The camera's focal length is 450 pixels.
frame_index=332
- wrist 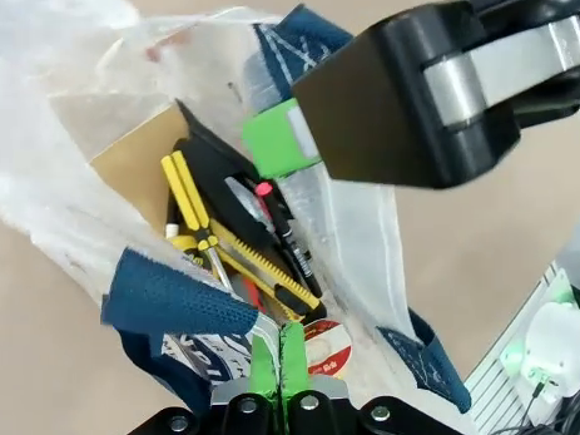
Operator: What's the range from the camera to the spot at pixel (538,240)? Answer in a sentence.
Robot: Measured from the camera, the spot at pixel (538,240) is 55.0 cm away.
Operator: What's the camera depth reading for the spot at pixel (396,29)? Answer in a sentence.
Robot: From where the picture was taken, the spot at pixel (396,29) is about 6.5 cm away.
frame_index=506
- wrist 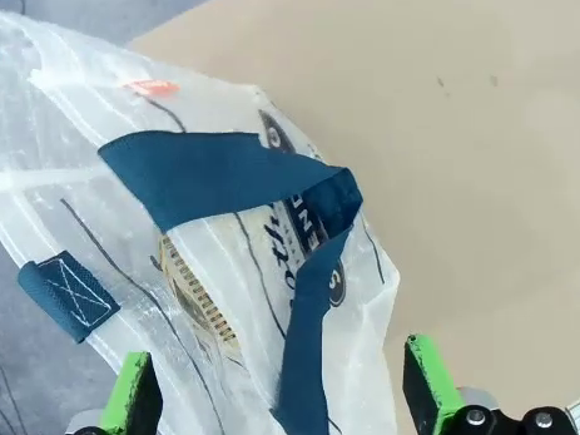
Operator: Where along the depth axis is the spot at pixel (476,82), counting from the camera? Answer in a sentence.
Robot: The distance from the camera to the spot at pixel (476,82) is 41.7 cm.
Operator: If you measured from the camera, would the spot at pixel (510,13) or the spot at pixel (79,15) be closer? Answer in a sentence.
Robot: Out of the spot at pixel (510,13) and the spot at pixel (79,15), closest to the camera is the spot at pixel (510,13).
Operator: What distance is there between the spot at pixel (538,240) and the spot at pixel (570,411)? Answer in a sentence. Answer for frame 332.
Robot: The segment joining the spot at pixel (538,240) and the spot at pixel (570,411) has a length of 49.9 cm.
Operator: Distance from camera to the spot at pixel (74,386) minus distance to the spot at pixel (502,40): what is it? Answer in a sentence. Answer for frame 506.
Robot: Taking the spot at pixel (502,40) as the reference, the spot at pixel (74,386) is farther away by 97.7 cm.
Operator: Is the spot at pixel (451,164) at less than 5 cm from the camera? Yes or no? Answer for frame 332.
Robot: no
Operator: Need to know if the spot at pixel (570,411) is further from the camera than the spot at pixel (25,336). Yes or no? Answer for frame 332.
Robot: yes
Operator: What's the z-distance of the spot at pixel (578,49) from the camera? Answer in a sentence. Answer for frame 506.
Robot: The estimated depth of the spot at pixel (578,49) from the camera is 40.3 cm.
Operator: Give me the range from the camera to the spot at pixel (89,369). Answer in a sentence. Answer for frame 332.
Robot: The camera depth at the spot at pixel (89,369) is 35.8 cm.
